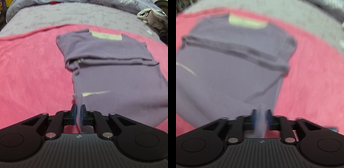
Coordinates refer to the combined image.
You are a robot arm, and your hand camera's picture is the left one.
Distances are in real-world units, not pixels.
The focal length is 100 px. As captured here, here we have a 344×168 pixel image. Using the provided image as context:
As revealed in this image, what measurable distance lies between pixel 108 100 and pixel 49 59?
18.1 cm

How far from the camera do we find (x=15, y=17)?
16.03 inches

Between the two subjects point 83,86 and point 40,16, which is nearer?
point 83,86

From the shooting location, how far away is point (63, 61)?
0.247m

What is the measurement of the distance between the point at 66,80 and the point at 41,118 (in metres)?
0.140

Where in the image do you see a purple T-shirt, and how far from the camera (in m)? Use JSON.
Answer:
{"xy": [118, 72], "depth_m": 0.251}

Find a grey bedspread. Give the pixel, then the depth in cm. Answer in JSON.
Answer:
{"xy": [66, 14], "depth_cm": 44.6}

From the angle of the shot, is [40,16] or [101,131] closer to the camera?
[101,131]

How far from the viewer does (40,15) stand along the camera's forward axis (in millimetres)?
416

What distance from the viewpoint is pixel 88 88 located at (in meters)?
0.213

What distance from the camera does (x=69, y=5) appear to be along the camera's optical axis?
0.558m

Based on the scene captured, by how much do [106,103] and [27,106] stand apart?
164 millimetres

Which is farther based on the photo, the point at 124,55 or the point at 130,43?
the point at 130,43

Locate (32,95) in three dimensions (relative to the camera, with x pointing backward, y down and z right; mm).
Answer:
(-187, 25, -110)

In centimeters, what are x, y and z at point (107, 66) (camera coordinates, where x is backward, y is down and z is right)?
(-25.5, -4.8, 6.4)

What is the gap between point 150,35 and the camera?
0.526 meters

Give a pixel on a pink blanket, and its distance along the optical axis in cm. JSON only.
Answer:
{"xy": [21, 77], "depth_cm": 20.4}

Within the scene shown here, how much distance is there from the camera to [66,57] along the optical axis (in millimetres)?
239

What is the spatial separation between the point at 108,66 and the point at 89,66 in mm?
53

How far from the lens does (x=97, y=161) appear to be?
38 mm
